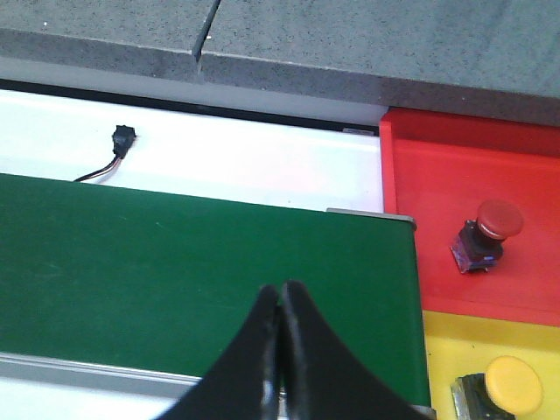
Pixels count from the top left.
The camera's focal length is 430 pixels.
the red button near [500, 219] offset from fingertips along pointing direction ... 24.5 cm
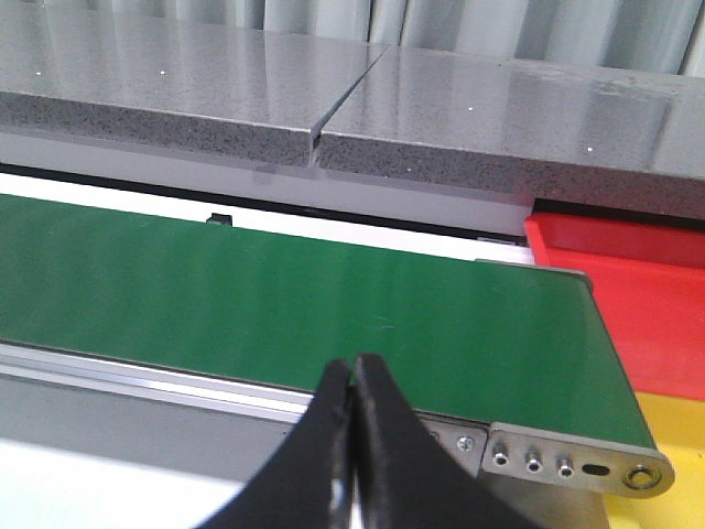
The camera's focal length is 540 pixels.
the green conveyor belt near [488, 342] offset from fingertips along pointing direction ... 16.5 cm
